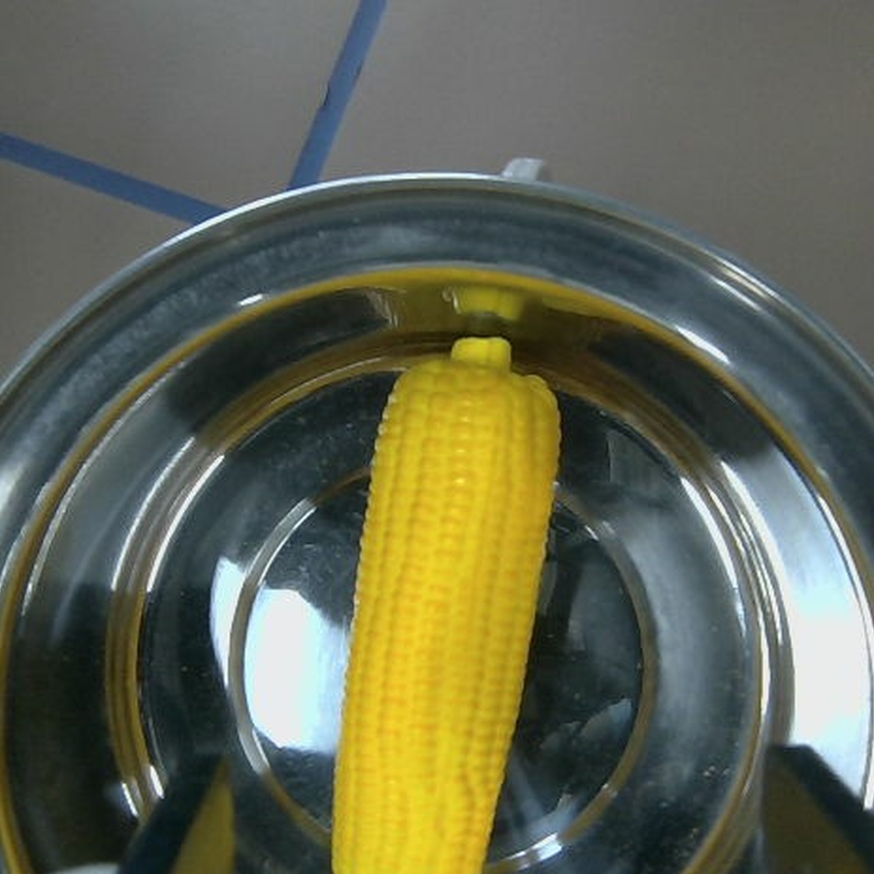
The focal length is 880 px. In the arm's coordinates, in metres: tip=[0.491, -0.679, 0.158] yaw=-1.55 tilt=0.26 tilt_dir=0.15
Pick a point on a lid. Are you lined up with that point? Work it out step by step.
Lid: at (123, 603)
Where the gripper would land: (484, 718)
Offset right in the image ≈ -0.101 m
Offset up in the image ≈ 0.030 m
Image right, in the arm's axes = (cos(yaw), sin(yaw)) = (cos(-1.55), sin(-1.55)) = (0.021, -1.000)
Image up, in the arm's axes = (-sin(yaw), cos(yaw)) = (1.000, 0.021)
Move = offset right × image right + offset up × image up = -0.101 × (0.021, -1.000) + 0.030 × (1.000, 0.021) = (0.028, 0.102) m
Goal = tip + move = (0.491, -0.679) + (0.028, 0.102) = (0.519, -0.577) m
Length of the move = √(0.028² + 0.102²) = 0.106 m
Lined up (within 0.02 m)? 0.106 ≥ 0.02, so no
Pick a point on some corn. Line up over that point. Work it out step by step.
Corn: at (469, 428)
Where the gripper would land: (484, 718)
Offset right in the image ≈ -0.001 m
Offset up in the image ≈ 0.073 m
Image right, in the arm's axes = (cos(yaw), sin(yaw)) = (cos(-1.55), sin(-1.55)) = (0.021, -1.000)
Image up, in the arm's axes = (-sin(yaw), cos(yaw)) = (1.000, 0.021)
Move = offset right × image right + offset up × image up = -0.001 × (0.021, -1.000) + 0.073 × (1.000, 0.021) = (0.073, 0.003) m
Goal = tip + move = (0.491, -0.679) + (0.073, 0.003) = (0.564, -0.676) m
Length of the move = √(0.073² + 0.003²) = 0.073 m
Lined up already (within 0.02 m)? 0.073 ≥ 0.02, so no
